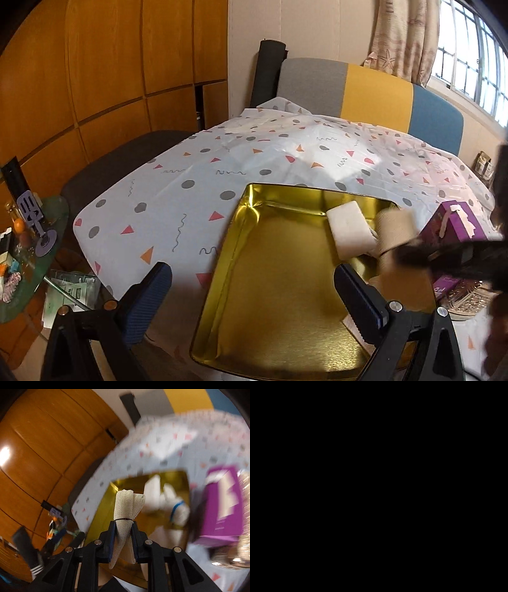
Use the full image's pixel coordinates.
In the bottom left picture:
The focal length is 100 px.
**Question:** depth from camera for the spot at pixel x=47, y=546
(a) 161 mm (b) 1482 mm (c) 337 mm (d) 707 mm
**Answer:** a

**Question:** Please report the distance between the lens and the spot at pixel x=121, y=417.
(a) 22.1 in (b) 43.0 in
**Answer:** b

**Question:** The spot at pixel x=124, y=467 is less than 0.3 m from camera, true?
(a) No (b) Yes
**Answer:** a

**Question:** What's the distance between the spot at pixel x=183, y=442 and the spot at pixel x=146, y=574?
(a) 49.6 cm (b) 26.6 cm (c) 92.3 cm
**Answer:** a

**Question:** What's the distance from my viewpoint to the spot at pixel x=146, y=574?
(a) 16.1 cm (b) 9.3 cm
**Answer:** a

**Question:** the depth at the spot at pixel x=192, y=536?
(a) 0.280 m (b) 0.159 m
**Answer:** b

